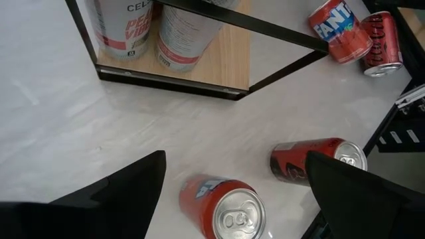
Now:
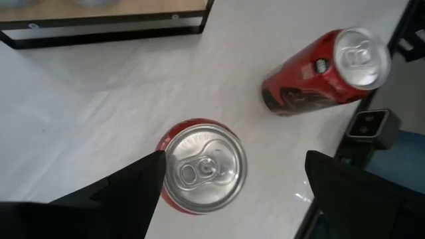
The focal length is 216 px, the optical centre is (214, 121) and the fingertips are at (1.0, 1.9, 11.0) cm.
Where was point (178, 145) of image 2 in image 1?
[227, 200]
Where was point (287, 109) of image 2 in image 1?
[287, 178]
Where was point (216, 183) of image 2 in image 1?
[244, 231]
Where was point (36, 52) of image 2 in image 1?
[114, 84]
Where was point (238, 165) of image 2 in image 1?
[258, 222]
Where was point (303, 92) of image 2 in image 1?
[304, 173]
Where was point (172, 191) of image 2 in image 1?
[217, 231]
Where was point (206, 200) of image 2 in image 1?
out of view
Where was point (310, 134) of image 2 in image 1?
[296, 200]
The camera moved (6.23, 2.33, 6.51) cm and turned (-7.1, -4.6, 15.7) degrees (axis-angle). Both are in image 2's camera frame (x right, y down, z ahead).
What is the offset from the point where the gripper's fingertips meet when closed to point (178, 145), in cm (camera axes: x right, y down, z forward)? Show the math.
In image 1: (227, 200)
Lens distortion: small
Corrected for the turn = (227, 200) rotated by (7.1, 4.6, -15.7) degrees = (260, 163)
Disparity in x = 260 − 178 = 82 px
Pixels from centre = 260 − 214 = 46 px
Depth = (focal length × move right − pixels from centre × move ahead) / disparity = (216 × 6.23 − 46 × 6.51) / 82 = (1345.68 − 299.46) / 82 = 1046.22 / 82 = 12.8 cm
Right of the camera = (x − centre x) × depth / focal length = (178 − 214) × 12.8 / 216 = -2.1 cm
Down from the camera = (y − centre y) × depth / focal length = (145 − 121) × 12.8 / 216 = 1.4 cm
From the fingertips = (right, down, depth) − fingertips = (-2.1, 1.4, 12.8) − (1.0, 1.9, 11.0) = (-3.1, -0.5, 1.8) cm
Between the fingers? no
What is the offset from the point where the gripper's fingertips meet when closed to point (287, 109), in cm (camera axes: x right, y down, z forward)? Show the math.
In image 1: (287, 178)
Lens distortion: small
Corrected for the turn = (287, 178) rotated by (7.1, 4.6, -15.7) degrees = (315, 128)
Disparity in x = 315 − 287 = 28 px
Pixels from centre = 315 − 214 = 101 px
Depth = (focal length × move right − pixels from centre × move ahead) / disparity = (216 × 6.23 − 101 × 6.51) / 28 = (1345.68 − 657.51) / 28 = 688.17 / 28 = 24.6 cm
Right of the camera ≈ 8.5 cm
Down from the camera ≈ -1.4 cm
From the fingertips = (right, down, depth) − fingertips = (8.5, -1.4, 24.6) − (1.0, 1.9, 11.0) = (7.5, -3.3, 13.6) cm
Between the fingers? no
